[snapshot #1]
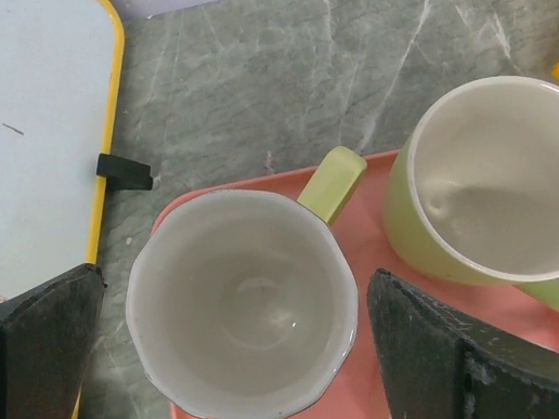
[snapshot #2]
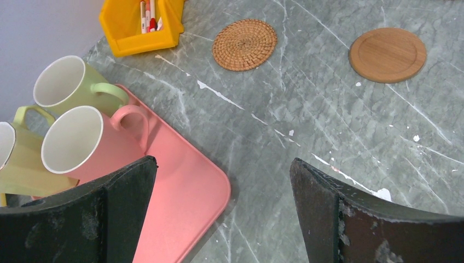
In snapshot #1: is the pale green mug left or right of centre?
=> right
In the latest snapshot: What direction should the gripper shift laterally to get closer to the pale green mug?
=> left
